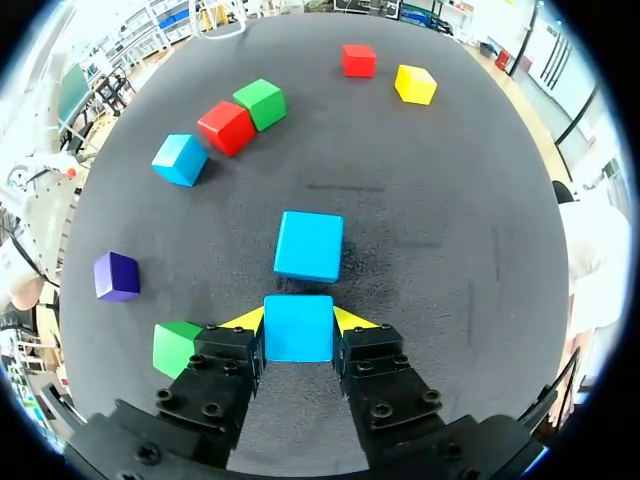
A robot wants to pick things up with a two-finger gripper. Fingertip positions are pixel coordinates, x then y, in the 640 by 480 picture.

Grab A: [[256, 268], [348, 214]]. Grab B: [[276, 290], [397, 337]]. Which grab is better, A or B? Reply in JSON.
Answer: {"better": "A", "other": "slips"}

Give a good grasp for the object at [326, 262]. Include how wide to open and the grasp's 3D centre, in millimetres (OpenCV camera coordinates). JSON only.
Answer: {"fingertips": [[266, 247], [358, 258]], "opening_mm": 53, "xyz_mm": [3, 12, 118]}

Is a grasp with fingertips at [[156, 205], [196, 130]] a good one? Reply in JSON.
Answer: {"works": true}

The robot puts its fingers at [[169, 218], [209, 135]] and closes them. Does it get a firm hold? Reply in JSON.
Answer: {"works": false, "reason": "blocked"}

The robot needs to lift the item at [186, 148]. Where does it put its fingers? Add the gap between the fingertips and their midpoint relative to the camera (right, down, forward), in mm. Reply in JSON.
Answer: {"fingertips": [[153, 174], [218, 168]], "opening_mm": 72, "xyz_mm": [-100, -49, 145]}

